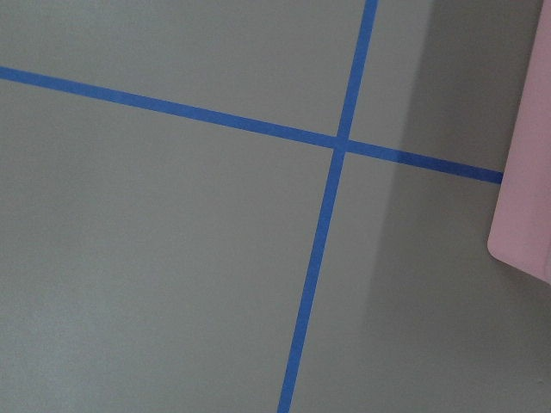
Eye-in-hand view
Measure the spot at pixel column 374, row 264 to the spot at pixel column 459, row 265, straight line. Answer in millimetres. 69 mm
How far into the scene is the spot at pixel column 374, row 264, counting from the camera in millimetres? 330 mm
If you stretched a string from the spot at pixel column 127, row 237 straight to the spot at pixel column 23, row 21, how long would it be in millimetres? 197 mm
